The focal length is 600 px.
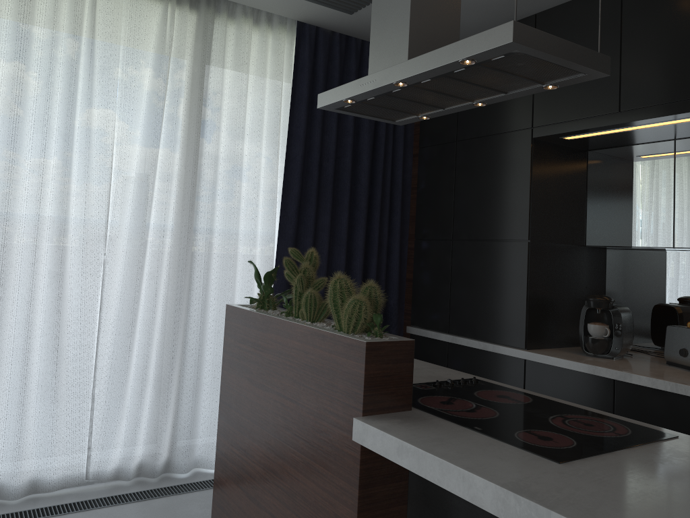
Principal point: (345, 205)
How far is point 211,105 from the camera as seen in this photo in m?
3.31

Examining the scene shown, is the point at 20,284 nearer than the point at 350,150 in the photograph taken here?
Yes

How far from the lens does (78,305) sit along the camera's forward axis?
2.89m

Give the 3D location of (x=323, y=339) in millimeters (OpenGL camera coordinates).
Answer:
(-68, -416, -1852)

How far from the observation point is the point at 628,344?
2.97 meters

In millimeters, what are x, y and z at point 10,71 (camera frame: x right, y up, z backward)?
(-1546, 619, -2750)

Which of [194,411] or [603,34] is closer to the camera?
[603,34]

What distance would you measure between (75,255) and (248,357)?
1.18m

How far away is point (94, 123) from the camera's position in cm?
297

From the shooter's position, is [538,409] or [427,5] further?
[427,5]

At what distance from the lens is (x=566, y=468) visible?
1.32 meters

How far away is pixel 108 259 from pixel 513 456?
224 centimetres

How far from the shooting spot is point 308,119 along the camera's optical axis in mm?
3595

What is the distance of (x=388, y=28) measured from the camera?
2271 millimetres

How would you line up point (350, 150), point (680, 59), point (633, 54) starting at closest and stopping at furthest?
point (680, 59), point (633, 54), point (350, 150)

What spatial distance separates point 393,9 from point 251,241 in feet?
5.37

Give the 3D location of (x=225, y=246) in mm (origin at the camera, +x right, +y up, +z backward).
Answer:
(-662, -225, -3294)

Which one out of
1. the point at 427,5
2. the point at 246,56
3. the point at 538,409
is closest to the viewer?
the point at 538,409

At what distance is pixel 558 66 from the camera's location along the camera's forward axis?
1801 mm

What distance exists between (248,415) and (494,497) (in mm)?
1263

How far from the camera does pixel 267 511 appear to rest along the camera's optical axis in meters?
2.06

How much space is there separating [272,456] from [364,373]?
0.65 m

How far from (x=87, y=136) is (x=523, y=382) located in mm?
2512
